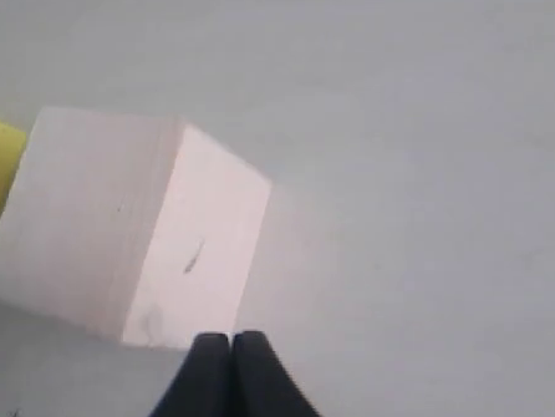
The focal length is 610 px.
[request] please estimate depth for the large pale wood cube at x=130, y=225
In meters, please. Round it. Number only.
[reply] 0.22
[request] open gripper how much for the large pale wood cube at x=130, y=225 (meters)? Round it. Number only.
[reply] 0.11
